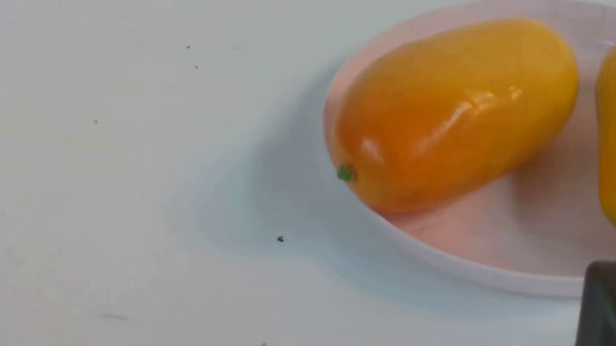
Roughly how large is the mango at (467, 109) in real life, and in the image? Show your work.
Physical size ≈ 10.3 cm
Opposite edges: (332, 154), (576, 73)
Apparent size = √((576 − 332)² + (154 − 73)²) = 257 px
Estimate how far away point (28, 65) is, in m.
0.41
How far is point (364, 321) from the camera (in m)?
0.26
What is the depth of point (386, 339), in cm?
25.6
